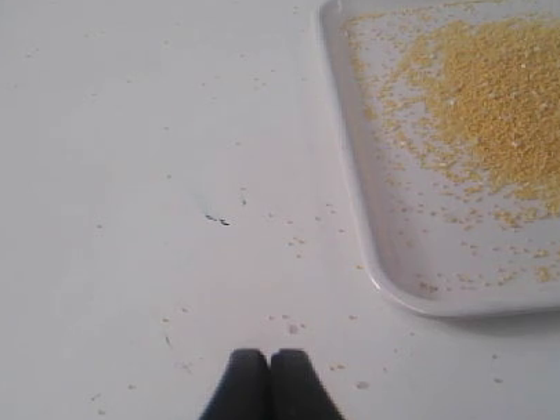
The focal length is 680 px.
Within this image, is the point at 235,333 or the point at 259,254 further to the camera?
the point at 259,254

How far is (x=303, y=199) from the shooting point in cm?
33.2

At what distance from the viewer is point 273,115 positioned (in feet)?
1.254

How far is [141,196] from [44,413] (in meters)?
0.121

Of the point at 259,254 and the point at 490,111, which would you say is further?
the point at 490,111

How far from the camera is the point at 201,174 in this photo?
352 mm

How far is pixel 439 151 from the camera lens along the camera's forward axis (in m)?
0.343

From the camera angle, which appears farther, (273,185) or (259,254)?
(273,185)

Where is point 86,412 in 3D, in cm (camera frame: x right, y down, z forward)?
(-7.5, 7.8, 26.0)

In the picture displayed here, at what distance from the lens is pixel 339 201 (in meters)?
0.329

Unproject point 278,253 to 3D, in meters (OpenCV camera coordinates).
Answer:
(-0.001, 0.020, 0.309)

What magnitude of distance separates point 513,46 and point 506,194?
0.121 m

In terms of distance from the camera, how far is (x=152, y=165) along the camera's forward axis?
0.360 meters

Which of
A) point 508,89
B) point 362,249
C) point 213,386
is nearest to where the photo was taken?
point 213,386

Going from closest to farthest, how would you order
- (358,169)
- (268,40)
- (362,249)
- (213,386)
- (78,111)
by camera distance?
(213,386) → (362,249) → (358,169) → (78,111) → (268,40)

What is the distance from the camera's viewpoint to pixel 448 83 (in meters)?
0.380

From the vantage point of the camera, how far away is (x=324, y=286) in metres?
0.293

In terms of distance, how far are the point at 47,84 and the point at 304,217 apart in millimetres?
206

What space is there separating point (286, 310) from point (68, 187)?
0.469ft

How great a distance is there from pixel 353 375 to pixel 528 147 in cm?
15.2

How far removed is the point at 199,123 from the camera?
0.383 metres

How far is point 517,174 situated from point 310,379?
0.252m

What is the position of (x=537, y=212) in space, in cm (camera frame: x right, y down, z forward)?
(11.4, 0.1, 30.9)
